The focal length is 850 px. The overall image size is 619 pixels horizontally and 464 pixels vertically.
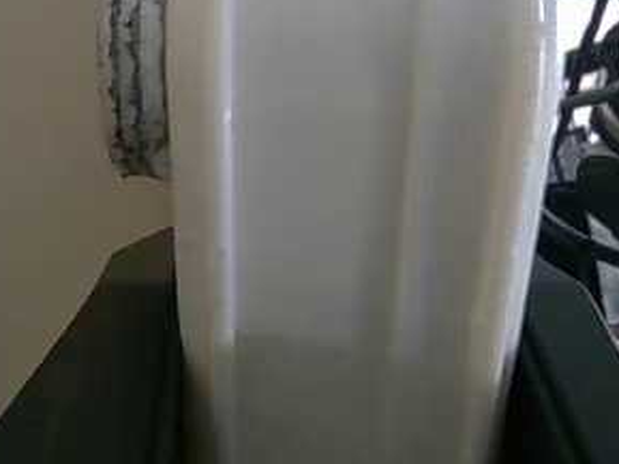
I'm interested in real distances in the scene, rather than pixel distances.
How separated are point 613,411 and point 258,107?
34 mm

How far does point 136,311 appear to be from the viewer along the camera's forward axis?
7.0 cm

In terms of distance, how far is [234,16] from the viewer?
6.1 centimetres

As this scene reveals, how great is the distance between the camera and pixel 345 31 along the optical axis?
0.061 metres

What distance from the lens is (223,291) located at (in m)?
0.064

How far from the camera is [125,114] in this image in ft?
0.225

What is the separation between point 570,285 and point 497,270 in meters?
0.017

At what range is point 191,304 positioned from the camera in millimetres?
65

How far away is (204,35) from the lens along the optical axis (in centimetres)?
6.1

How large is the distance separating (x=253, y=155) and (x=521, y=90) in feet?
0.065

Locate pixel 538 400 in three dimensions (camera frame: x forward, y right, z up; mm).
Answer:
(64, 17, -12)

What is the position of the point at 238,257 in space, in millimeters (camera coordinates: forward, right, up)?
(63, -5, -2)

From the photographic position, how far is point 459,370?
6.5 centimetres

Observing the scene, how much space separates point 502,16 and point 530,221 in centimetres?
1.5

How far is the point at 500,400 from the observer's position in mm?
68

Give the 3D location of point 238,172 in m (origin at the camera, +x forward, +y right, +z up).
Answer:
(0.062, -0.005, 0.004)

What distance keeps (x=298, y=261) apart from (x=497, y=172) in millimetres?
16
